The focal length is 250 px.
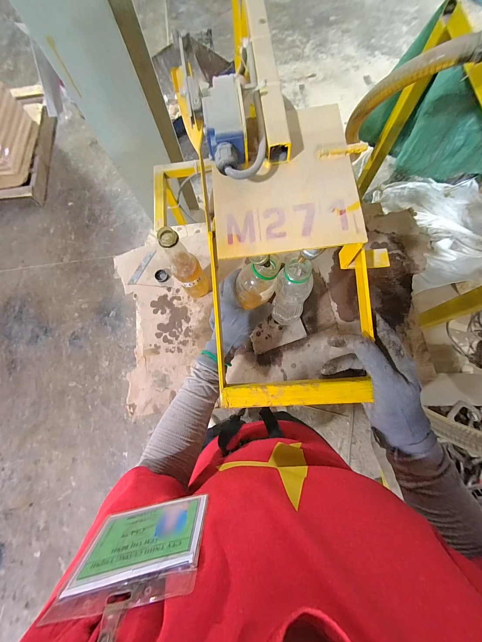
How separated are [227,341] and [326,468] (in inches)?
7.88

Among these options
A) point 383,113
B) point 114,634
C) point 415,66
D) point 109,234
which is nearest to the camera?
point 114,634

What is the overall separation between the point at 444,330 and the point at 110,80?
1.53m

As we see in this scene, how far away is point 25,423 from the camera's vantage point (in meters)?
1.29

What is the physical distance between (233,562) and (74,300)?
1.64m

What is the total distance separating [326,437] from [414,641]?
1143 mm

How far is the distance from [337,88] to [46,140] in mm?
2123

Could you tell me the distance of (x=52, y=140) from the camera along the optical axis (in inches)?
70.11

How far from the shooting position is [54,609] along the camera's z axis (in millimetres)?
163

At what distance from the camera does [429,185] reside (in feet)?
3.08

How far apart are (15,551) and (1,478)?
33.0cm

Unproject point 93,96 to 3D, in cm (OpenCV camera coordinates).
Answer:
(-41.5, -63.5, 70.2)

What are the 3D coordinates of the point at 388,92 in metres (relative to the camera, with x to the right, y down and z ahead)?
(0.289, -0.449, 0.488)

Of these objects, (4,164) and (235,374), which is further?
(4,164)

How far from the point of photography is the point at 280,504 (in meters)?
0.22

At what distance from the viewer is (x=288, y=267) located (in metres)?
0.36

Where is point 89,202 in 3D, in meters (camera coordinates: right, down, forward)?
(-0.980, -0.771, 1.613)

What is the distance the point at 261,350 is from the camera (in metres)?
0.53

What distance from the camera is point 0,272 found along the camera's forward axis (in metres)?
1.50

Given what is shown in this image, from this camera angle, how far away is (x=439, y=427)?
0.42 metres

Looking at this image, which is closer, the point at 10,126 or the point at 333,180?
the point at 333,180

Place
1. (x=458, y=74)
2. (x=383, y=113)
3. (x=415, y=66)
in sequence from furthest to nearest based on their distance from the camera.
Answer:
1. (x=383, y=113)
2. (x=458, y=74)
3. (x=415, y=66)

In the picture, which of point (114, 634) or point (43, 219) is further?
point (43, 219)
